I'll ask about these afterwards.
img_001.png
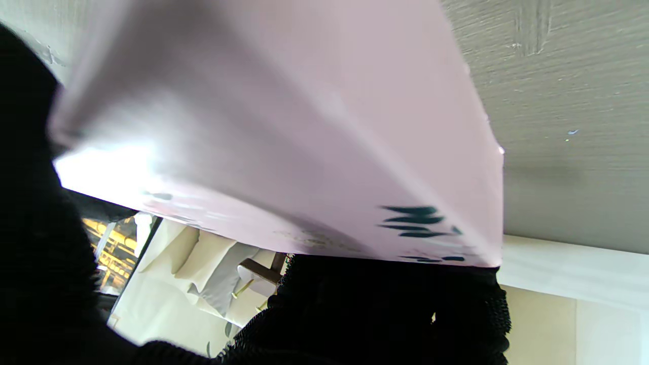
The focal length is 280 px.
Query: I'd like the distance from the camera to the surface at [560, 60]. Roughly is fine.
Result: 5in
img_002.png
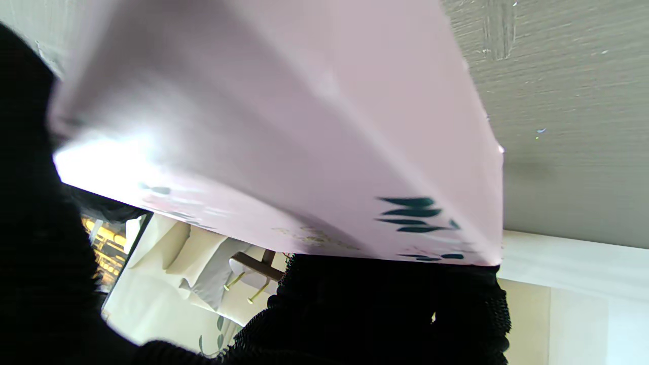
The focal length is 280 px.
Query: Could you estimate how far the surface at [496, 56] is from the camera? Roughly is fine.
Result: 6in
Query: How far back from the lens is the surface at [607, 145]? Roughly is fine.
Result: 7in
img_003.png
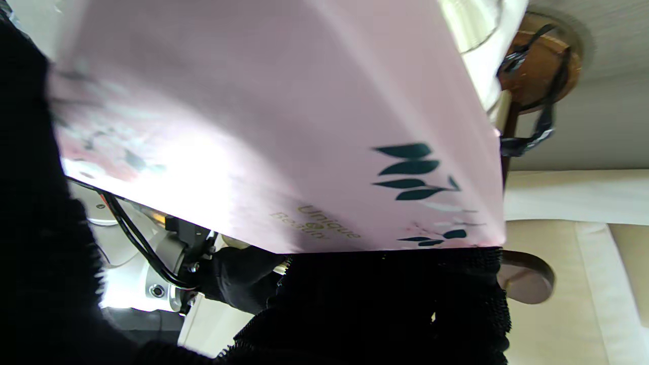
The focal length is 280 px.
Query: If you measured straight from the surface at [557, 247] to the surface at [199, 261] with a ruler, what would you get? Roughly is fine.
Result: 17in
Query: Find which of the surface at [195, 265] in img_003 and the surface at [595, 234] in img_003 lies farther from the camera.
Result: The surface at [595, 234] in img_003
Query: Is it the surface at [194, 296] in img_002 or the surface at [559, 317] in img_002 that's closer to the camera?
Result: The surface at [559, 317] in img_002
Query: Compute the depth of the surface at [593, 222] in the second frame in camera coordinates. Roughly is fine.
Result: 11in
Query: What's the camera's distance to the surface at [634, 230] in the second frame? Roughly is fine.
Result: 11in
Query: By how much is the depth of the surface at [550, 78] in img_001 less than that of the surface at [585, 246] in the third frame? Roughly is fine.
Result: 8in
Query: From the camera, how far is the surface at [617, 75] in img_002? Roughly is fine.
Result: 5in
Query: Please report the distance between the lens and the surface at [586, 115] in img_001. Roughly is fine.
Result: 6in
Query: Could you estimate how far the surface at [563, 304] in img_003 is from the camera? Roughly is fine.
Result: 13in
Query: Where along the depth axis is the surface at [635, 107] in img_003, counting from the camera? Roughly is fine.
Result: 9in
